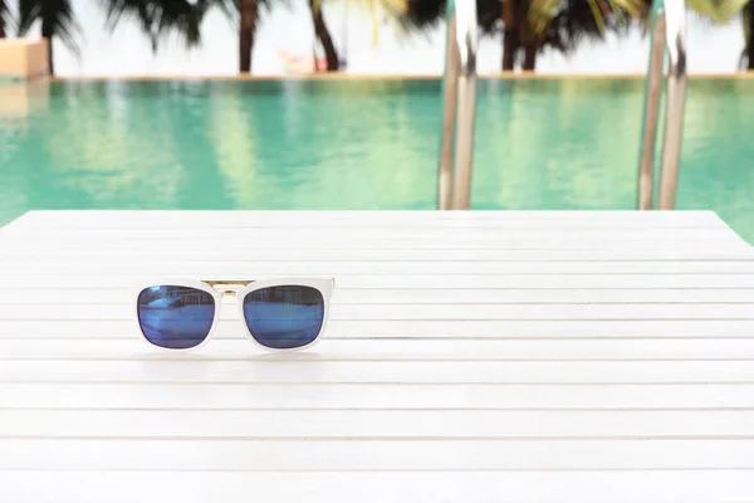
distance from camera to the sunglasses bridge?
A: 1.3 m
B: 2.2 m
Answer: A
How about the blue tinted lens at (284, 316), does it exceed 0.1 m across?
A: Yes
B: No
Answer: B
